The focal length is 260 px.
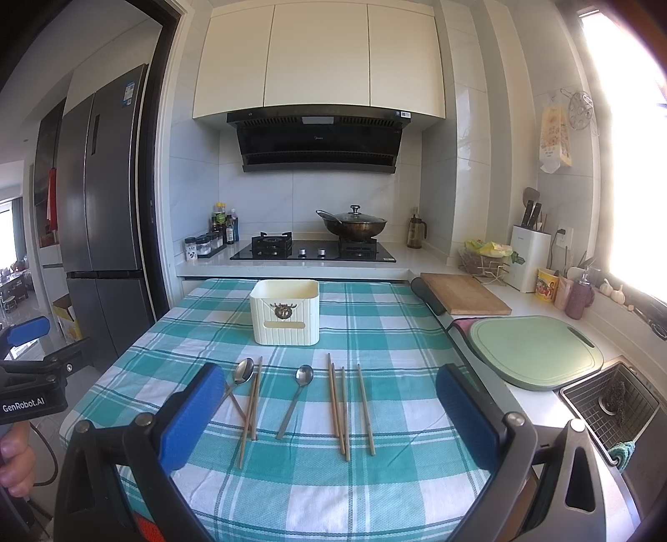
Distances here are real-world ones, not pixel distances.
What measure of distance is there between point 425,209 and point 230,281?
111.7 centimetres

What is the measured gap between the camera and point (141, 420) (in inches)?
2.50

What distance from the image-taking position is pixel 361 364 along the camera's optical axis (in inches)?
21.21

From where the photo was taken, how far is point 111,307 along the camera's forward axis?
1.02 m

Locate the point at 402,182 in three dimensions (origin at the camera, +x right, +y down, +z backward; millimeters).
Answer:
(448, -646, -1425)

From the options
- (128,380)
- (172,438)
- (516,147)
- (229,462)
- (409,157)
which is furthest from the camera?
(409,157)

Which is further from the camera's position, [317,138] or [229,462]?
[317,138]

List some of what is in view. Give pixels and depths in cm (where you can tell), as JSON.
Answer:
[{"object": "cream utensil holder", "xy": [286, 312], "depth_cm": 56.6}, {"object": "green cutting board", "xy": [536, 350], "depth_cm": 42.1}, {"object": "sink", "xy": [613, 402]}, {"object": "wooden board", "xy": [465, 294], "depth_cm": 71.2}]

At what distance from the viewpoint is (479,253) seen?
905 mm

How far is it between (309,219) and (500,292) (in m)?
1.13

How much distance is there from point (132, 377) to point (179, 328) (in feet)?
0.75

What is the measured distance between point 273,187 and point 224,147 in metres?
0.43

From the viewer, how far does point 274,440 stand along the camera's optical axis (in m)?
0.34

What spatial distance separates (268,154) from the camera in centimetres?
124.9

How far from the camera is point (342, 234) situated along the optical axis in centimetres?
119.9

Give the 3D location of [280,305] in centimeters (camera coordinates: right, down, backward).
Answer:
(-10.7, 3.8, -55.8)

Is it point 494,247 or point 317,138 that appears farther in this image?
point 317,138

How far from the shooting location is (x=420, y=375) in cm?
49.5
